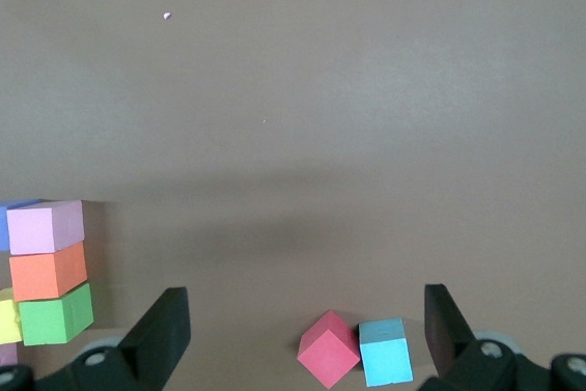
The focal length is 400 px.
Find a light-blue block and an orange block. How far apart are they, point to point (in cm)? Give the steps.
Light-blue block: at (384, 345), depth ≈ 52.1 cm
Orange block: at (43, 275), depth ≈ 52.3 cm
Gap across the image ≈ 45.7 cm
Depth gap = 52.3 - 52.1 = 0.2 cm
Straight-line distance = sqrt(gap across the image^2 + depth gap^2) = sqrt(45.7^2 + 0.2^2) = 45.7 cm
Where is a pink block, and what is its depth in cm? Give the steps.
Pixel: (328, 353)
Opposite edges: (309, 328), (350, 369)
Apparent size = sqrt((350 - 309)^2 + (369 - 328)^2) = 58 px
Physical size ≈ 7.7 cm
Distance from the camera = focal length * physical size / apparent size = 400 * 7.7 / 58 = 53.1 cm
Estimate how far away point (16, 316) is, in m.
0.531
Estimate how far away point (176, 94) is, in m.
0.567
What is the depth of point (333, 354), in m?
0.521
